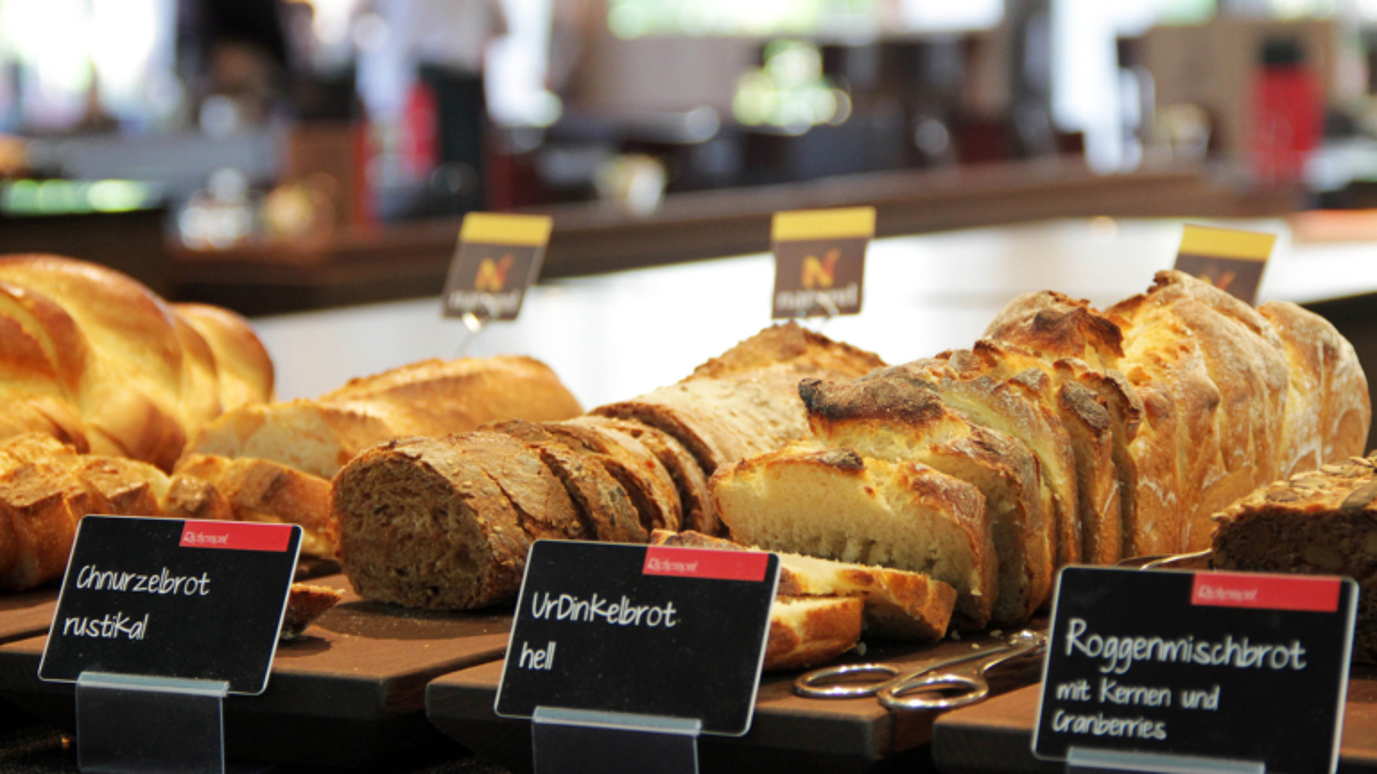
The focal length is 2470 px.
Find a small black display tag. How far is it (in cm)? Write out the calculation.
Pixel: (639, 631)
Edge pixels: (513, 635), (768, 627)
Span in the image = sqrt((768 - 513)**2 + (635 - 627)**2) = 255 px
Actual span ~ 9.1 cm
Depth = focal length * actual span / span in the image = 2470 * 9.1 / 255 = 88.1 cm
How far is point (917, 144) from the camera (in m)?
5.627
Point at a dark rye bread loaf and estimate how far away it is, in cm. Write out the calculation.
Pixel: (746, 395)
Edge pixels: (592, 412), (865, 352)
Span in the image = sqrt((865 - 592)**2 + (412 - 352)**2) = 280 px
Actual span ~ 12.6 cm
Depth = focal length * actual span / span in the image = 2470 * 12.6 / 280 = 111.2 cm
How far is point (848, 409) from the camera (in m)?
0.979
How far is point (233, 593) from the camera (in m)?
0.947
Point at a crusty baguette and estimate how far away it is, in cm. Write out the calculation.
Pixel: (388, 411)
Edge pixels: (187, 450), (563, 386)
Span in the image = sqrt((563 - 187)**2 + (450 - 386)**2) = 381 px
Actual span ~ 18.5 cm
Depth = focal length * actual span / span in the image = 2470 * 18.5 / 381 = 119.9 cm
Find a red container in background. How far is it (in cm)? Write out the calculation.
Pixel: (1284, 111)
Edge pixels: (1281, 181), (1288, 38)
Span in the image = sqrt((1288 - 1281)**2 + (181 - 38)**2) = 143 px
Actual span ~ 22.6 cm
Depth = focal length * actual span / span in the image = 2470 * 22.6 / 143 = 390.4 cm
